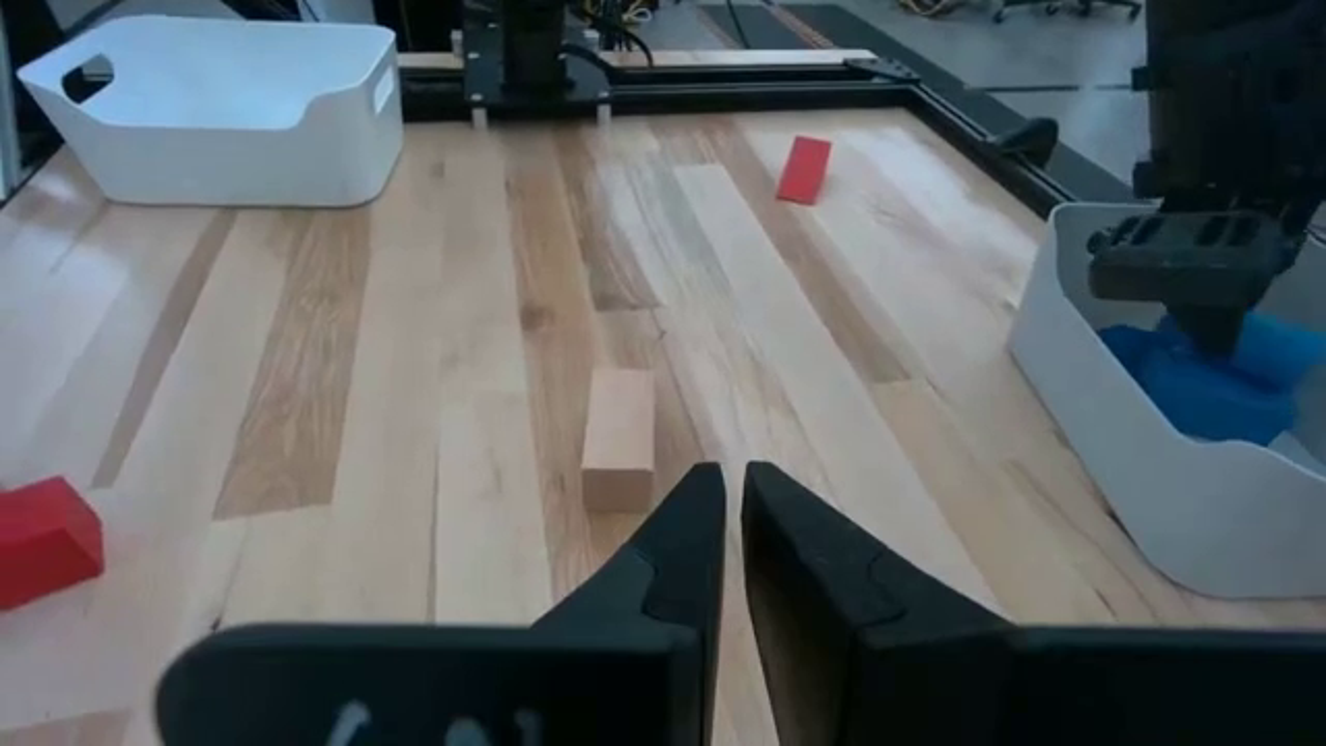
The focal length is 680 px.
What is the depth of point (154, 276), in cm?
39.2
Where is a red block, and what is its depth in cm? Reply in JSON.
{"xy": [52, 560], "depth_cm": 24.1}
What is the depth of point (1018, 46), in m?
3.844
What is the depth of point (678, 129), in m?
0.598
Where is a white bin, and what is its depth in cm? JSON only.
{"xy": [282, 79], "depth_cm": 51.0}
